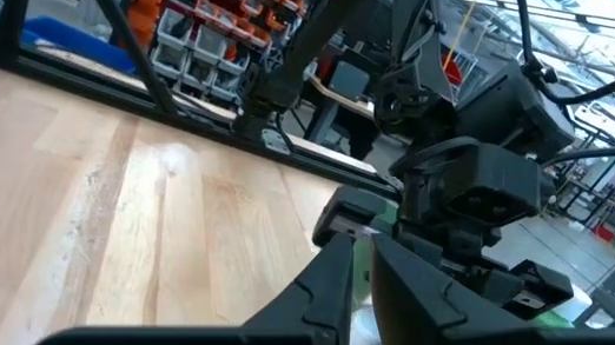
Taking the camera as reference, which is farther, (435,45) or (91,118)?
(91,118)

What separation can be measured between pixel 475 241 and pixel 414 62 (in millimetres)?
171

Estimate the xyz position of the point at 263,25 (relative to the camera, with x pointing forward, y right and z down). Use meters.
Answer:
(2.091, -0.235, -0.789)

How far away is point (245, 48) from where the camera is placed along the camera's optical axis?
2.106 meters

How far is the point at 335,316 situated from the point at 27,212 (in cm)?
36.6

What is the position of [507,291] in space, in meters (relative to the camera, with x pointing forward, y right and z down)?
(0.254, 0.137, 0.082)

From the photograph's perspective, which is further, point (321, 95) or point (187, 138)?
point (321, 95)

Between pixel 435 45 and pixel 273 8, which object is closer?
pixel 435 45

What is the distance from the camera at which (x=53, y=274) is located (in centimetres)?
29.2

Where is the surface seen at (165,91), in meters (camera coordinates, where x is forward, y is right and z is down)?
(0.605, -0.219, -0.125)

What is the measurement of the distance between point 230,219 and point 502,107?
0.322 meters

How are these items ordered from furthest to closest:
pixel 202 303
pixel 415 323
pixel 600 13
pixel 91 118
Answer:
1. pixel 600 13
2. pixel 91 118
3. pixel 202 303
4. pixel 415 323

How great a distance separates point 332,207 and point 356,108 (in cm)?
209.8

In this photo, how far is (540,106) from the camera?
0.258 metres

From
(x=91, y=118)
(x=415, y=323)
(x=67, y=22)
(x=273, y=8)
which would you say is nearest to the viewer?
(x=415, y=323)

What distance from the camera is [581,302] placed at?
0.282 m

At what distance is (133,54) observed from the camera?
0.564 meters

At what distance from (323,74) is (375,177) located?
155.1 cm

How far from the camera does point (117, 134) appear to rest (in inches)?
20.40

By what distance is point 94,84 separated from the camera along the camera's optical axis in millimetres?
576

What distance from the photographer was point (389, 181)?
2.780 feet

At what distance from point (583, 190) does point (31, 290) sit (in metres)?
5.722

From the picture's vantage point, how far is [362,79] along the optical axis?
228.4 centimetres
